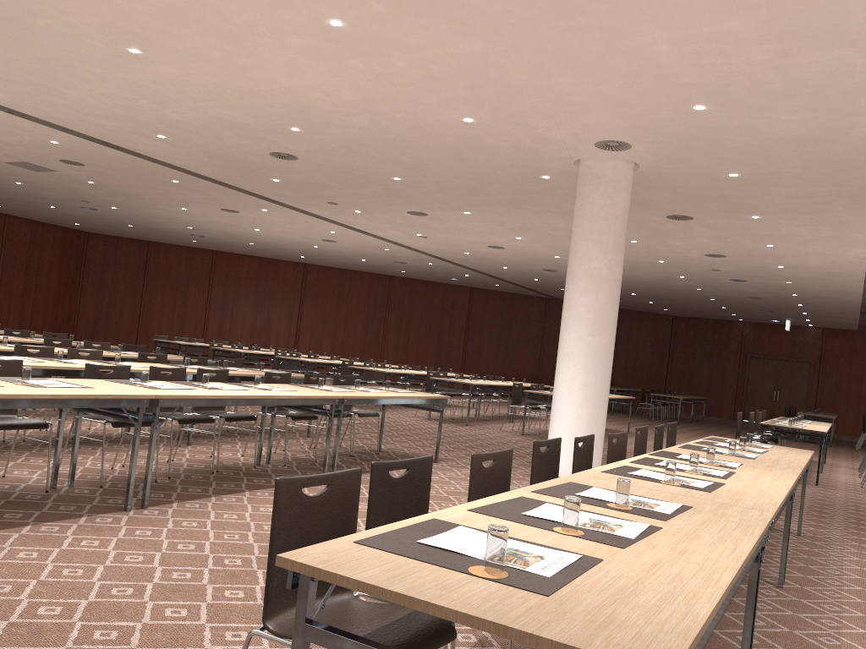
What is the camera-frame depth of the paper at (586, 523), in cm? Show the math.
Edges: (532, 509), (642, 532)
Physical size parallel to the image plane ≈ 40.3 cm
Apparent size = sqrt((642 - 532)^2 + (532 - 509)^2) = 112 px
Focal length ≈ 750 px
Depth = focal length * physical size / apparent size = 750 * 40.3 / 112 = 269.9 cm
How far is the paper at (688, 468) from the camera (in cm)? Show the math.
Edges: (657, 462), (726, 474)
Physical size parallel to the image plane ≈ 44.0 cm
Apparent size = sqrt((726 - 657)^2 + (474 - 462)^2) = 70 px
Depth = focal length * physical size / apparent size = 750 * 44.0 / 70 = 471.4 cm
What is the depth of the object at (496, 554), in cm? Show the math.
Edges: (497, 524), (495, 578)
Physical size parallel to the image plane ≈ 13.8 cm
Apparent size = sqrt((497 - 495)^2 + (578 - 524)^2) = 54 px
Depth = focal length * physical size / apparent size = 750 * 13.8 / 54 = 191.7 cm
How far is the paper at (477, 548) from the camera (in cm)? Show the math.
Edges: (417, 541), (581, 557)
Physical size parallel to the image plane ≈ 47.3 cm
Apparent size = sqrt((581 - 417)^2 + (557 - 541)^2) = 165 px
Depth = focal length * physical size / apparent size = 750 * 47.3 / 165 = 215.0 cm
